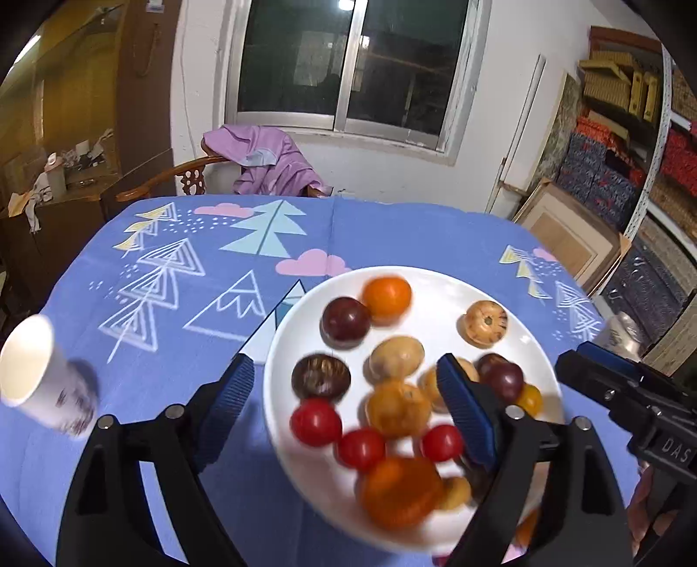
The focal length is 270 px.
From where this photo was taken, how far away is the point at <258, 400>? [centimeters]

18.3 centimeters.

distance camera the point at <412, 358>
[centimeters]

18.1 centimeters.

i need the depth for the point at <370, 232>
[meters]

0.379 meters.

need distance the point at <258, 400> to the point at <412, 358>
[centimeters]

11.9 centimeters.

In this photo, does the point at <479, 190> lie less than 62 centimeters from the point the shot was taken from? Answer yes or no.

No.

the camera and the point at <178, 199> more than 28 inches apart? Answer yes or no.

No.

